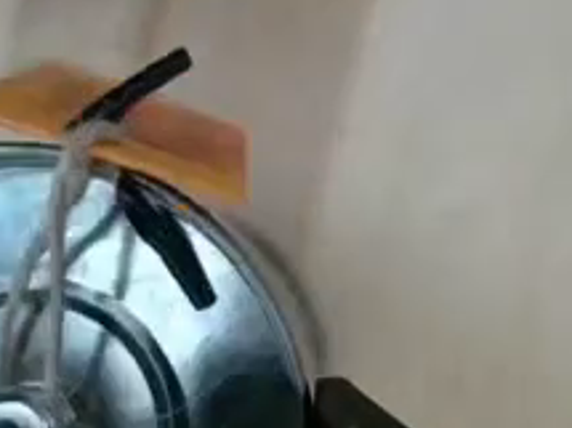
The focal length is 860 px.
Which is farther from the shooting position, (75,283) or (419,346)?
(419,346)

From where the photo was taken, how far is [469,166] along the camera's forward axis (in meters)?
0.193

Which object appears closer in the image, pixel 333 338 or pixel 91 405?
pixel 91 405

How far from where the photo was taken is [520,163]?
0.630 feet

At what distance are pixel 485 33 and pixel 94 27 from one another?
9.1 cm

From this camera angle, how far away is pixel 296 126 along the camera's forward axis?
19.9 cm

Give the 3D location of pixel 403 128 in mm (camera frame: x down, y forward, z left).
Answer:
(-19, 196, -25)

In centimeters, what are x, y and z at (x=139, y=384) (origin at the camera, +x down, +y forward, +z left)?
(2.5, 12.5, 2.2)

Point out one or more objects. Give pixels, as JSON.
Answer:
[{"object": "silver-and-orange holder", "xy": [43, 105]}]

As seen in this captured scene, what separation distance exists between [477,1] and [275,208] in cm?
6.4

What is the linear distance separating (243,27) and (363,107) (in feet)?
0.111

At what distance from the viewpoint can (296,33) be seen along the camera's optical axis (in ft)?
0.659

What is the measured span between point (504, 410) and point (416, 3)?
92mm

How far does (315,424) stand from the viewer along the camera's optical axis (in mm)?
90

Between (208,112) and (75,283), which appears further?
(208,112)

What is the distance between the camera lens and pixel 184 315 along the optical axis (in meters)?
0.126

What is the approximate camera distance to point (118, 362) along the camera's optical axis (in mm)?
125

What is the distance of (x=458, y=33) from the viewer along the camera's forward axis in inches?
7.74
